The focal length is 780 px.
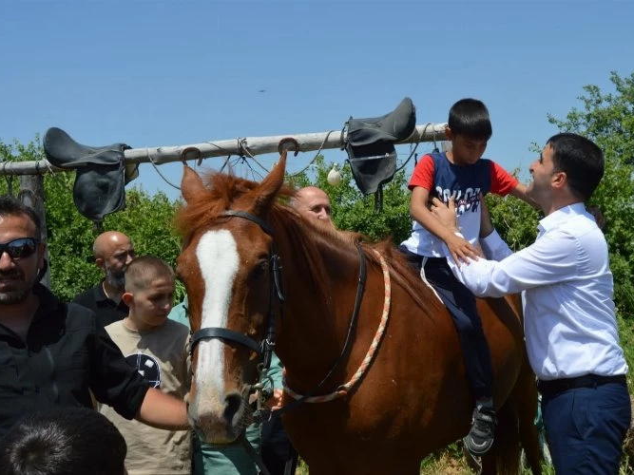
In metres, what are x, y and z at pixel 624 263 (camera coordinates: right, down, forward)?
(3.54, 0.30, 8.94)

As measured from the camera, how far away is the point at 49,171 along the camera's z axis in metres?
8.13

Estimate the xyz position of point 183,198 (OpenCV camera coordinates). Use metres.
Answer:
(-0.64, -0.19, 3.75)

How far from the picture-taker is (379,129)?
6437 millimetres

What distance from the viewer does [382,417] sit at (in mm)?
3909

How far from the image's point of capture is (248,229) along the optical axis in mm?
3430

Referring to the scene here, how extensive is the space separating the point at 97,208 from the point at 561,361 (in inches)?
194

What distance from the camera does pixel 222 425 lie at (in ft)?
10.0

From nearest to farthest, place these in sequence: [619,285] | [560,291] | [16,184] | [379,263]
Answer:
[560,291]
[379,263]
[619,285]
[16,184]

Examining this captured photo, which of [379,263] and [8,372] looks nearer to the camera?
[8,372]

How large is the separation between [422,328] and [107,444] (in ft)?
8.93

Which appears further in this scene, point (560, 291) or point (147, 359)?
point (147, 359)

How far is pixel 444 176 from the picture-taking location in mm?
4608

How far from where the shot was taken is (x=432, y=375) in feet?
13.5

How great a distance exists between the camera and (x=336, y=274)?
4.01m

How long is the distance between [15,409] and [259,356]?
992 mm

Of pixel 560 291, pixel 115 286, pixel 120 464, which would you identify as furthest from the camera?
pixel 115 286

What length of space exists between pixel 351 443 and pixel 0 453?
246 cm

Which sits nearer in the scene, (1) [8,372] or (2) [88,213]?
(1) [8,372]

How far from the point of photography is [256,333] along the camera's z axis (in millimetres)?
3349

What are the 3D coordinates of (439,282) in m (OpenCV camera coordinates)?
(0.71, 0.26, 4.52)

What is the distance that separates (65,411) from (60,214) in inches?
456

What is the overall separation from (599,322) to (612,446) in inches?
21.9
